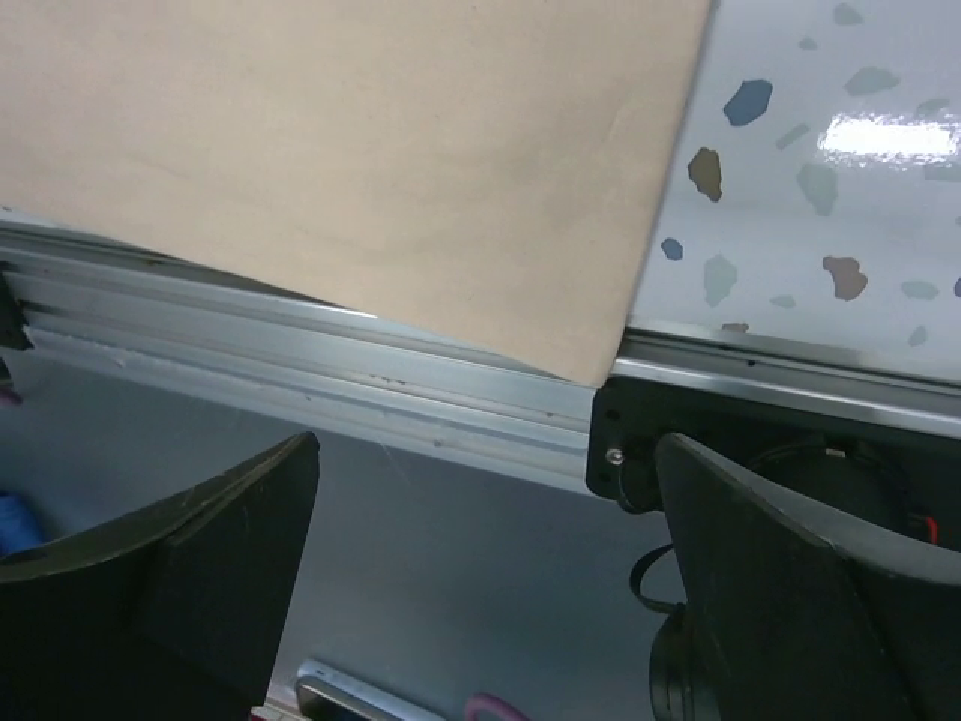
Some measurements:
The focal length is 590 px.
Quick sanity check: is the aluminium rail at column 302, row 377 closer than 0.4 metres to the end effector tips?
1. No
2. Yes
Answer: 2
Tool tip moves 0.1 metres along its heading. Still short of the black arm base mount at column 661, row 415 afterwards?
1. Yes
2. No
Answer: 2
Estimate the left/right move needed to align the gripper with the black arm base mount at column 661, row 415.
1. left 0.08 metres
2. right 0.08 metres
Answer: 2
